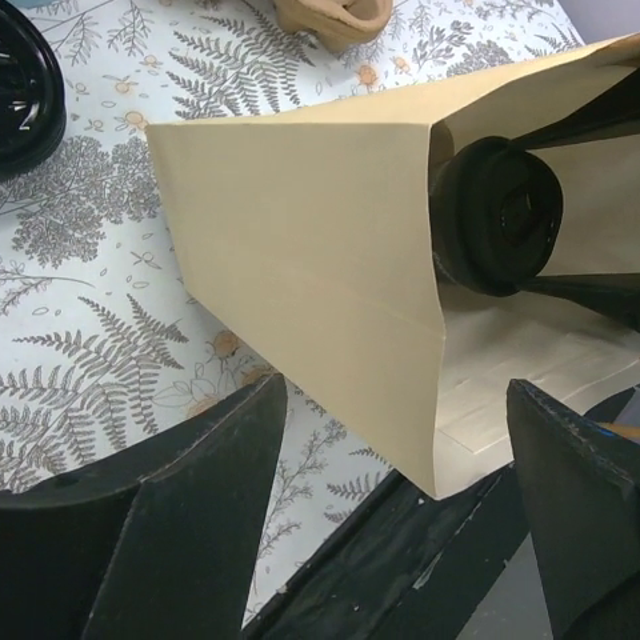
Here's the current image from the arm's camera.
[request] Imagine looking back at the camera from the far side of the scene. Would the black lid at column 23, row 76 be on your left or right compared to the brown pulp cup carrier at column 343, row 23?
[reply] Right
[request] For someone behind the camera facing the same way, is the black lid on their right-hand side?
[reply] No
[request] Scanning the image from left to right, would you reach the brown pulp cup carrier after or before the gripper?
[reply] Before
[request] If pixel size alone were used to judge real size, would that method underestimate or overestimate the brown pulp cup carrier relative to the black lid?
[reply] Underestimate
